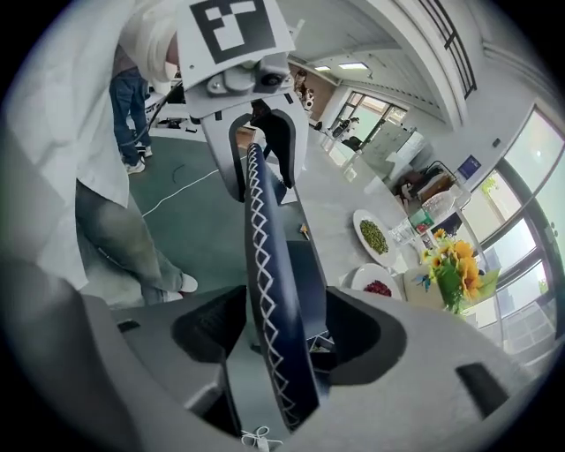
Query: distance from camera to point x=303, y=229 in m? Answer in JSON.
Result: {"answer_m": 1.20}
Query: Measure how far point x=178, y=147 and point x=303, y=229 are from each other. Measure in m. Answer in JSON.
Result: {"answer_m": 1.75}
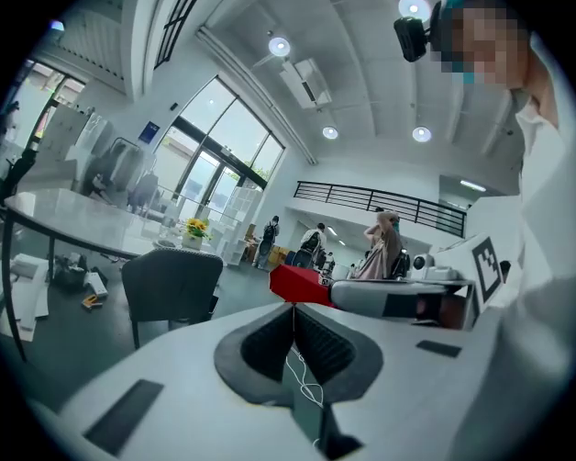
Query: distance from camera to point x=163, y=255 in m? Answer in JSON.
Result: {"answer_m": 0.38}
Query: Measure how far point x=297, y=114 and point x=410, y=200 are from each other. Measure in m. Answer in JSON.
Result: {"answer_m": 5.00}
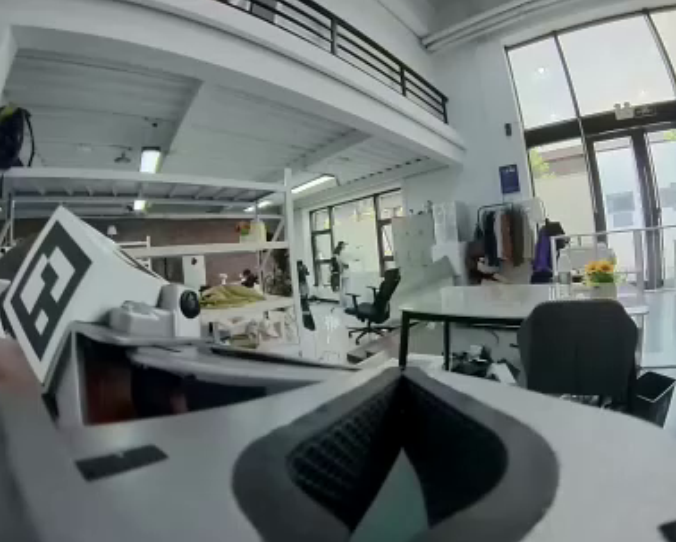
Query: distance from camera to point x=612, y=201 in m? Answer in JSON.
Result: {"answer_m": 2.56}
Query: Measure how far point x=299, y=120 and point x=612, y=201 are from each other. Measure in m. Answer in JSON.
Result: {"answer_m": 4.52}
